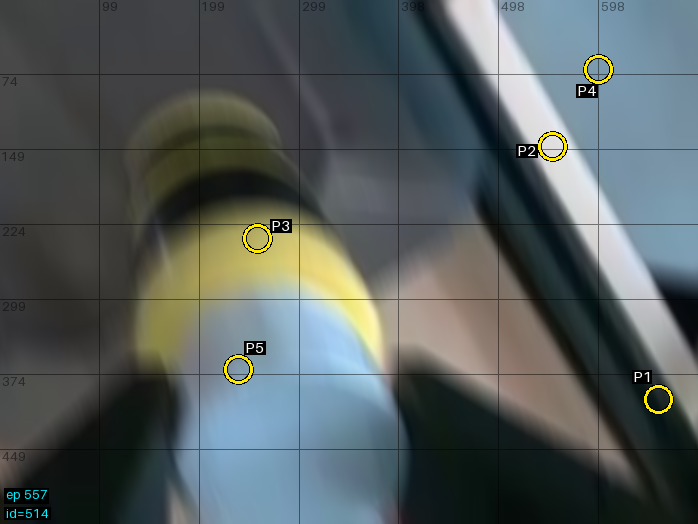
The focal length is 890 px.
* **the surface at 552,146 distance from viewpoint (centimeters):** 31.8
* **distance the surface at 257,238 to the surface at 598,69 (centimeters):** 124.1
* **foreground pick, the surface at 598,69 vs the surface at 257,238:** surface at 257,238
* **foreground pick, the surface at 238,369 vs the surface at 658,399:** surface at 238,369
